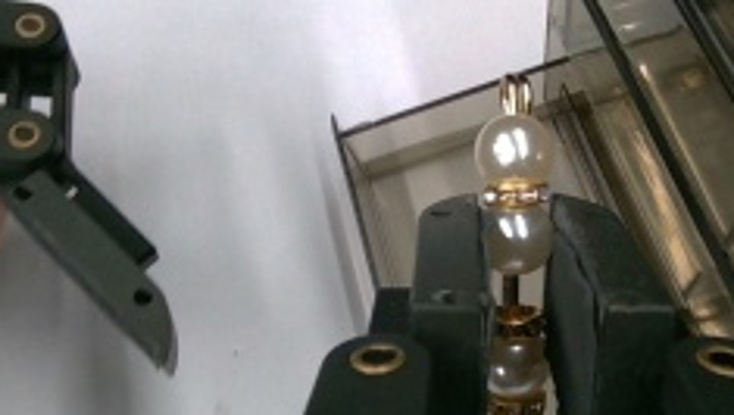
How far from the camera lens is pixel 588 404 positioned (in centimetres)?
7.3

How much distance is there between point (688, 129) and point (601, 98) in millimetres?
46

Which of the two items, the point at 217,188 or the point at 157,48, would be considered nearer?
the point at 217,188

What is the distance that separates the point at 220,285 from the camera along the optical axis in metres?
0.211

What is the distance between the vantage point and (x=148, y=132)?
0.788ft

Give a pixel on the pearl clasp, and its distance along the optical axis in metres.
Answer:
(513, 235), 0.084 metres

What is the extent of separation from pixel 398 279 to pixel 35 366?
0.366 feet

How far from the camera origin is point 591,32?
0.153m

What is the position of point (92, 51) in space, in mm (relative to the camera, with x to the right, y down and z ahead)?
(-100, -57, 259)

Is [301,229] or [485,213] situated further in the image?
[301,229]

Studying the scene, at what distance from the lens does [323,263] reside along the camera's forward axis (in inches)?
8.17

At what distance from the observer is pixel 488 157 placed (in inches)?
3.36

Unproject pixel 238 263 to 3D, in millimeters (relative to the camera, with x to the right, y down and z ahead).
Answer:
(-38, 17, 213)

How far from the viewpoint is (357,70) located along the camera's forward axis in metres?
0.234

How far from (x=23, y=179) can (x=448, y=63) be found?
14.0cm

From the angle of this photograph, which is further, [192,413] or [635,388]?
[192,413]

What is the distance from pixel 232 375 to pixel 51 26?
106 millimetres

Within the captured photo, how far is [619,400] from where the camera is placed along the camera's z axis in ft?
0.233
